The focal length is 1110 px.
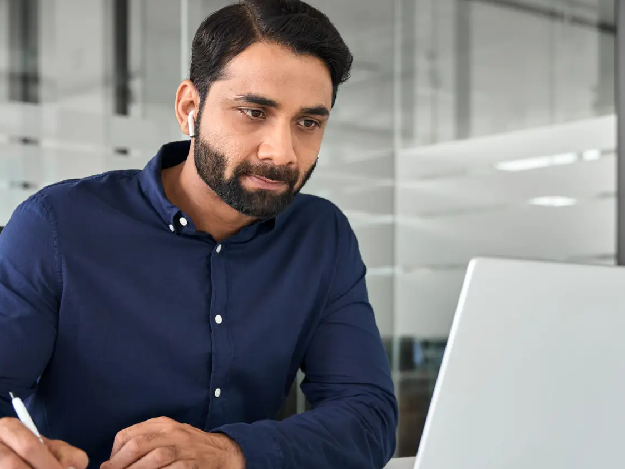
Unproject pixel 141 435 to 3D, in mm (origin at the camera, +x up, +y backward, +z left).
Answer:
(-212, -1172, 180)

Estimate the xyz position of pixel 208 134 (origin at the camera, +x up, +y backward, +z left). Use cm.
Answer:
(15, -162, 15)

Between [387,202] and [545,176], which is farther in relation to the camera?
[387,202]

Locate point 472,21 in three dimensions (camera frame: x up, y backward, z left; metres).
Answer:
(0.62, -3.26, -0.47)

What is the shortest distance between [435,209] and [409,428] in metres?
0.68

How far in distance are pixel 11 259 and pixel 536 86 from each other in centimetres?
184

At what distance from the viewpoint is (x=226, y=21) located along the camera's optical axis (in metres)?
1.63

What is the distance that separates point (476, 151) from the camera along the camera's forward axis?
125 inches

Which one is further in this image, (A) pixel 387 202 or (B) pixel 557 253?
(A) pixel 387 202

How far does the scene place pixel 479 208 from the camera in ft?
10.2

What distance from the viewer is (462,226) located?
3187 millimetres

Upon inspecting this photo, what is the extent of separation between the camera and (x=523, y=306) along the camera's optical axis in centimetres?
92

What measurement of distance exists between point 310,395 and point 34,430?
0.67 metres

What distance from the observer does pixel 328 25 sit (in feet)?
5.35

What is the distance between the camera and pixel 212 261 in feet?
5.28

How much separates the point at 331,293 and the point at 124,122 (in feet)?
5.67

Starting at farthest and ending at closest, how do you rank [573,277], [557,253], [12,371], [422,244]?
1. [422,244]
2. [557,253]
3. [12,371]
4. [573,277]

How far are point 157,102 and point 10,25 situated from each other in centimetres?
47

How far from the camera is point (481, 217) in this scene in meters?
3.11

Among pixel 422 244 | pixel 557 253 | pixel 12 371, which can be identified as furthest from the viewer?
pixel 422 244

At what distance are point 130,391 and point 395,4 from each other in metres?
2.25

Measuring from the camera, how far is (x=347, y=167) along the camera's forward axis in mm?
3569

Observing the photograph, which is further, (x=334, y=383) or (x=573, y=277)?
(x=334, y=383)
